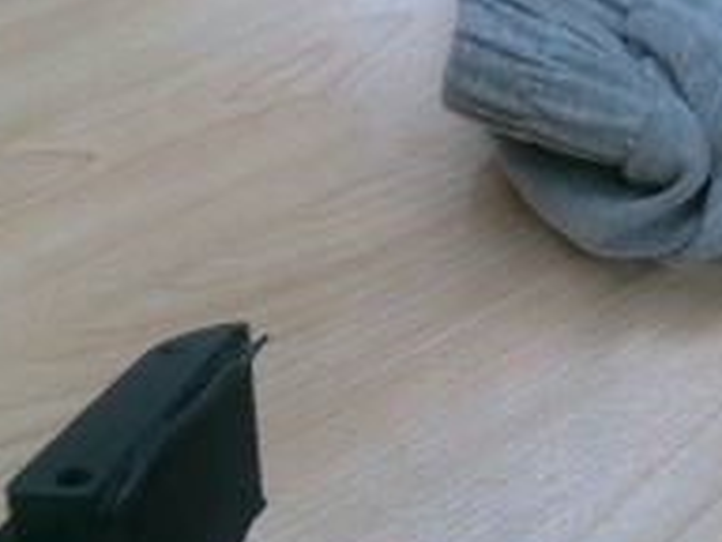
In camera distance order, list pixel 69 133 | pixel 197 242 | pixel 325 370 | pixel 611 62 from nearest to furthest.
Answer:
pixel 611 62
pixel 325 370
pixel 197 242
pixel 69 133

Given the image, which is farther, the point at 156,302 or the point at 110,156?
the point at 110,156

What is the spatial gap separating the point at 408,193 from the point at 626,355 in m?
0.068

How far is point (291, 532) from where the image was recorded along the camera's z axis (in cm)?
15.9

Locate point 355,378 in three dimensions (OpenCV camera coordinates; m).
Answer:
(-0.001, 0.023, 0.178)

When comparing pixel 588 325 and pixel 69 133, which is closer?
pixel 588 325

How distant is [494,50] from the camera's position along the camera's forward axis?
0.528ft

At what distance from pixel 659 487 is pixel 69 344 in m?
0.131

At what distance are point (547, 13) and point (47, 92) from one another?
14.4cm

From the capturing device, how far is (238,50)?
9.62 inches

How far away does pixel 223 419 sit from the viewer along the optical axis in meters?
0.089

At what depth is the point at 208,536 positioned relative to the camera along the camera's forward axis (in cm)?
8.5

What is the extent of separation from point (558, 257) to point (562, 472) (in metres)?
0.055

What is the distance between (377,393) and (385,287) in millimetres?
28

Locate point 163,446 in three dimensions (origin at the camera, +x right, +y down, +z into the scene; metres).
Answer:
(-0.017, 0.016, 0.075)

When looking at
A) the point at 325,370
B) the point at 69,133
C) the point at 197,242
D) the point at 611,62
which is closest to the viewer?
the point at 611,62

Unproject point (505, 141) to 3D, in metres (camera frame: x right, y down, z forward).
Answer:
(0.033, -0.029, 0.184)

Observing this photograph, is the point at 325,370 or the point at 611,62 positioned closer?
the point at 611,62

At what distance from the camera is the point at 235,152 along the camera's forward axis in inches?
8.68

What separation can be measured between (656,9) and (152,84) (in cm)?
13.8

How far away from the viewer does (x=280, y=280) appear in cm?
19.5

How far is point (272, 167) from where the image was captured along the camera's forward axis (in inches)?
8.53

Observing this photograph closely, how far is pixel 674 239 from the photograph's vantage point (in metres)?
0.164
